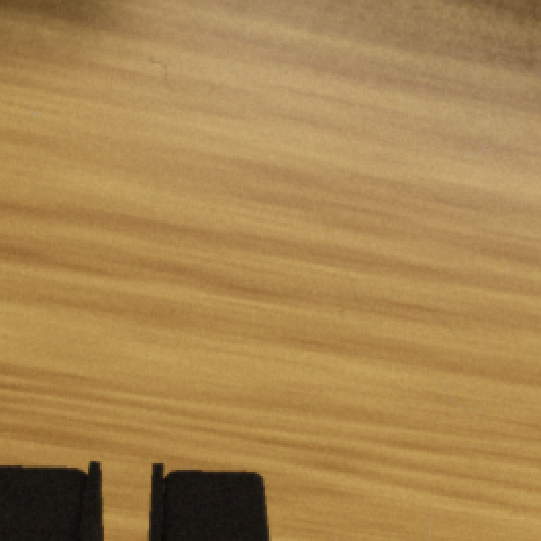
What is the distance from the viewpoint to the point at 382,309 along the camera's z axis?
12.16 inches

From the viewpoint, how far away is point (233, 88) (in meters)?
0.26

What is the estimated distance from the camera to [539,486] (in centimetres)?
36.4

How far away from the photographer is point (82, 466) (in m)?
0.33

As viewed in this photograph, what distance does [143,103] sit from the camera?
0.850 feet

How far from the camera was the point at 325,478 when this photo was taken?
0.35 meters

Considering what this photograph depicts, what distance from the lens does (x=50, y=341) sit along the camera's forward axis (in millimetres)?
299

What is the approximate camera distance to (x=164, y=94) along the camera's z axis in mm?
259

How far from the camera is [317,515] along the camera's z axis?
35.9cm
